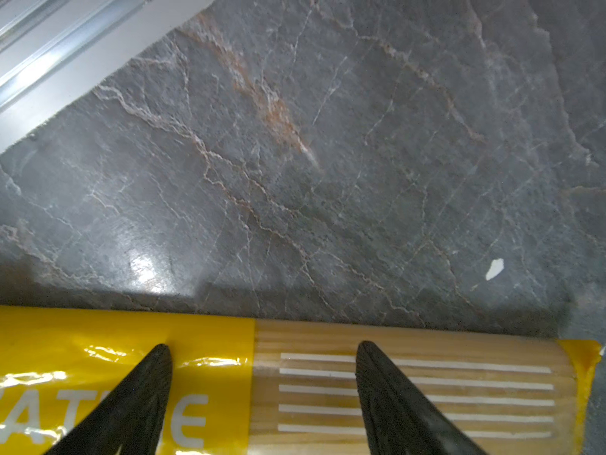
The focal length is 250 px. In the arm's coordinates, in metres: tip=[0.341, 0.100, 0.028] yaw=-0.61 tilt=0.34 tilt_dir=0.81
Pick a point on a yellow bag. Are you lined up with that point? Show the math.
Yellow bag: at (20, 342)
Going straight down, the gripper lands at: (263, 360)
Gap right in the image ≈ -0.088 m
Gap up in the image ≈ 0.008 m
Image right, in the arm's axes = (cos(yaw), sin(yaw)) = (cos(-0.61), sin(-0.61)) = (0.820, -0.573)
Image up, in the arm's axes = (-sin(yaw), cos(yaw)) = (0.573, 0.820)
Move = gap right × image right + gap up × image up = -0.088 × (0.820, -0.573) + 0.008 × (0.573, 0.820) = (-0.068, 0.057) m
Goal = tip + move = (0.341, 0.100) + (-0.068, 0.057) = (0.273, 0.157) m
Length of the move = √((-0.068)² + 0.057²) = 0.089 m
Lined up (within 0.02 m)? 0.089 ≥ 0.02, so no
